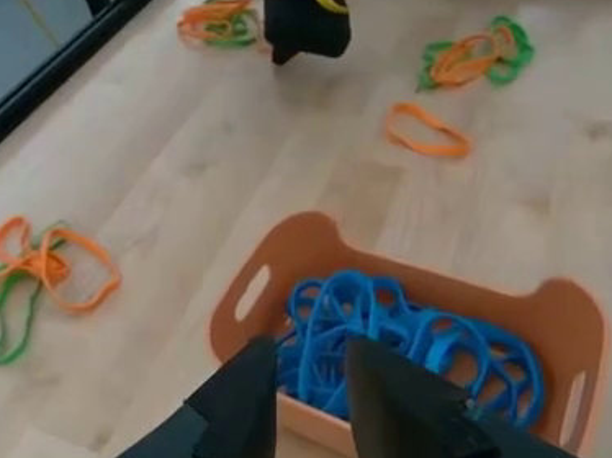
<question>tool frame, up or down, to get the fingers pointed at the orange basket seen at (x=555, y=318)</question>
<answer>down</answer>
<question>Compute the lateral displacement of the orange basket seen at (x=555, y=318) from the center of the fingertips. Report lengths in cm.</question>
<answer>right 12 centimetres</answer>
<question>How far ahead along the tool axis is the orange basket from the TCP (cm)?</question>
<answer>12 centimetres</answer>
